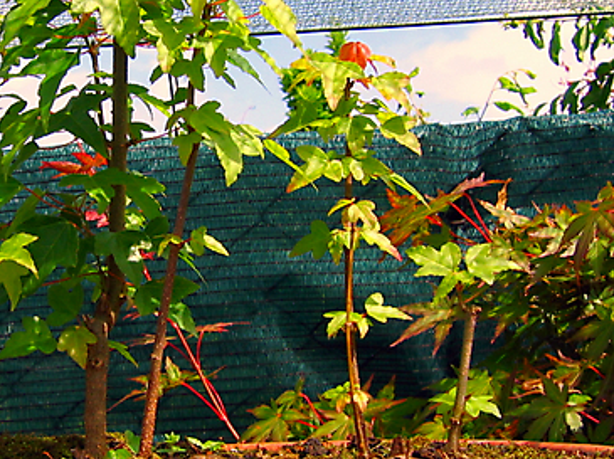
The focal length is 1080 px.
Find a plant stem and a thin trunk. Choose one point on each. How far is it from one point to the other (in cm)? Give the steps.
Plant stem: pixel (164, 310), depth ≈ 55.4 cm
Thin trunk: pixel (115, 226), depth ≈ 55.7 cm
Offset in the image plane ≈ 5.0 cm
Depth offset = 55.7 - 55.4 = 0.3 cm
Straight-line distance = sqrt(offset in the image plane^2 + depth offset^2) = sqrt(5.0^2 + 0.3^2) = 5.0 cm
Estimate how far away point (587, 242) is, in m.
0.599
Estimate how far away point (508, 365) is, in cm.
71.0
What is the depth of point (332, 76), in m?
0.506
